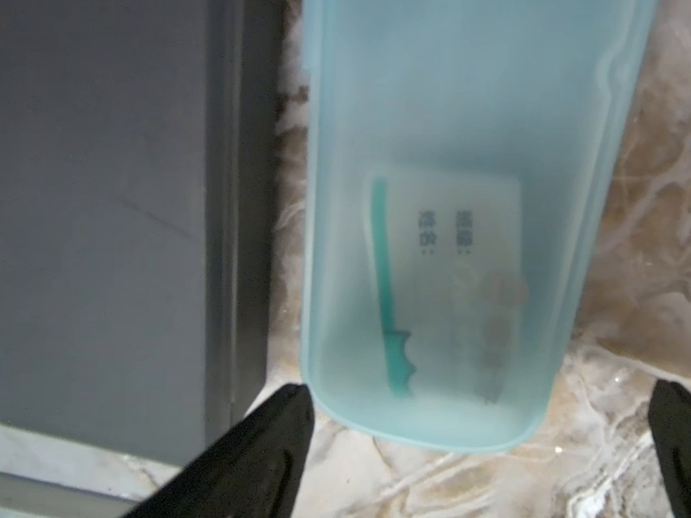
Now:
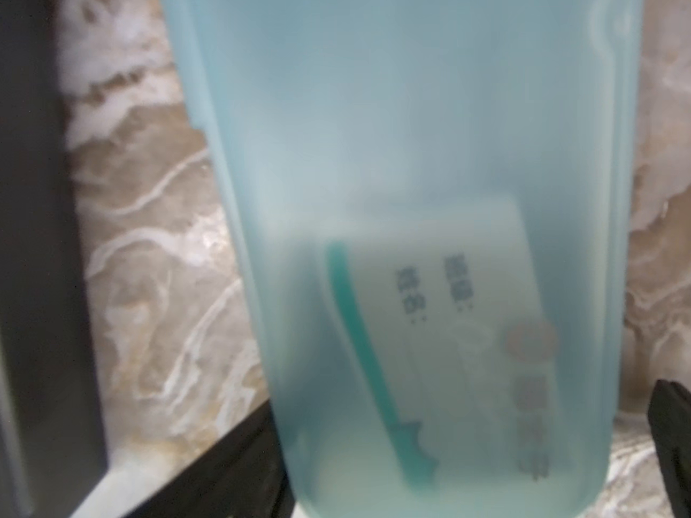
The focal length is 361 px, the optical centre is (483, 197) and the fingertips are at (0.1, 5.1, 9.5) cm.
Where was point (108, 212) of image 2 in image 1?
[297, 182]
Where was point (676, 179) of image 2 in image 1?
out of view
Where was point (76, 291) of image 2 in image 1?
[266, 239]
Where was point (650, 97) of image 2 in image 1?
out of view
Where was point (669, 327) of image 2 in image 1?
out of view
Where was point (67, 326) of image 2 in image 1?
[262, 265]
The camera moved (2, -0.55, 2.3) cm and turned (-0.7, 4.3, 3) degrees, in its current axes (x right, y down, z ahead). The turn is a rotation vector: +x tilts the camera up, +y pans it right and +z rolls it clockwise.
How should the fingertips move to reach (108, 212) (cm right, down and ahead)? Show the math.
Same point in image 1: (297, 182)
Lens distortion: small
Corrected for the turn = (297, 182) rotated by (0.7, -4.3, -3) degrees = (261, 188)
Shift in x = 261 - 108 = 153 px
Pixels from centre = 261 - 483 = -222 px
Depth = (focal length * move right - pixels from centre * move ahead) / shift = (361 * 2 - (-222) * 2.3) / 153 = (722 - (-510.6)) / 153 = 1232.6 / 153 = 8.1 cm
Right of the camera = (x - centre x) * depth / focal length = (108 - 483) * 8.1 / 361 = -8.4 cm
Down from the camera = (y - centre y) * depth / focal length = (212 - 197) * 8.1 / 361 = 0.3 cm
From the fingertips = (right, down, depth) - fingertips = (-8.4, 0.3, 8.1) - (0.1, 5.1, 9.5) = (-8.5, -4.8, -1.4) cm
Between the fingers? no
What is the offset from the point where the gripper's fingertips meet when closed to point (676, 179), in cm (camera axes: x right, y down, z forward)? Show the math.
Same point in image 1: out of view, so can't triangulate
Depth by eye ~ 8.4 cm
Right of the camera = (x - centre x) * depth / focal length = (676 - 483) * 8.4 / 361 = 4.5 cm
Down from the camera = (y - centre y) * depth / focal length = (179 - 197) * 8.4 / 361 = -0.4 cm
From the fingertips = (right, down, depth) - fingertips = (4.5, -0.4, 8.4) - (0.1, 5.1, 9.5) = (4.4, -5.5, -1.1) cm
Between the fingers? no
